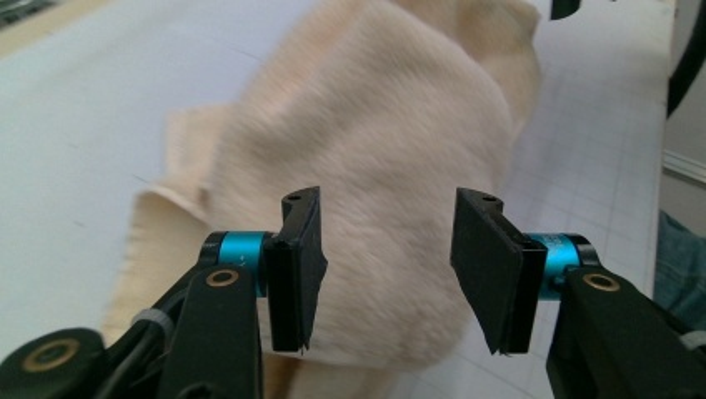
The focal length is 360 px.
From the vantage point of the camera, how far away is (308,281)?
8.5 cm

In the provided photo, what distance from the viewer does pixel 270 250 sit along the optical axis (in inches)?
2.99

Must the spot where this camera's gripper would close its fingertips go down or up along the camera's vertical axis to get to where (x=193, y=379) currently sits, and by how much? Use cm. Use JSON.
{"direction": "down", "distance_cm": 1.7}

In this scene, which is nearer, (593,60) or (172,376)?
(172,376)

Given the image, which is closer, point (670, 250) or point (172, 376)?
point (172, 376)

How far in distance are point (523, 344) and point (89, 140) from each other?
293 mm

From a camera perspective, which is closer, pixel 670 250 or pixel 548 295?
pixel 548 295

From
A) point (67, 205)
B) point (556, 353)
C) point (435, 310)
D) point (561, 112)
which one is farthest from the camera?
point (561, 112)

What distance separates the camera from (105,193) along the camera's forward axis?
0.227 metres

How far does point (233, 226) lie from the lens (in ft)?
0.443

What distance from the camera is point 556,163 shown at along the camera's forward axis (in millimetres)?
259

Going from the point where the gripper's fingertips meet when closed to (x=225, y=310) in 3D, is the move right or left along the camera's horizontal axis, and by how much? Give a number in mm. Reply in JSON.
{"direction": "left", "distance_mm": 31}

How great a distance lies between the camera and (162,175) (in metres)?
0.238

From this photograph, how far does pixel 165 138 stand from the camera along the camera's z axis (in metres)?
0.256

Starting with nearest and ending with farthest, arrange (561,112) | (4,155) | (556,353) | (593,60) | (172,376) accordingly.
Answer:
(172,376)
(556,353)
(4,155)
(561,112)
(593,60)

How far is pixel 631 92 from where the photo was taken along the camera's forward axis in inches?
12.16

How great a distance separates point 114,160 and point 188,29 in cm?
16.4

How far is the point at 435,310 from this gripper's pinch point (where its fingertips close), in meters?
0.053

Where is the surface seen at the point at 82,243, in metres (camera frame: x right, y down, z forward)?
(-0.157, 0.025, 0.207)

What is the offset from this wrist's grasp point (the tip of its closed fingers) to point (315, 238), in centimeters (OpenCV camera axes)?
(-1.9, 0.3, -2.0)

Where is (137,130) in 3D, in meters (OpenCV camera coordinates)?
(-0.156, -0.050, 0.260)

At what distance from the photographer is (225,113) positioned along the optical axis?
0.896 ft

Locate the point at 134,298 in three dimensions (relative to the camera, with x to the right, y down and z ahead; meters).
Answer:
(-0.116, 0.052, 0.190)

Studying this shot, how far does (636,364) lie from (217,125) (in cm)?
26.8

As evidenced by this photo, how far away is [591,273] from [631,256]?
194mm

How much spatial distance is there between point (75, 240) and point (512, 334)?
0.236m

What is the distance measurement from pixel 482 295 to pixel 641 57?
384 mm
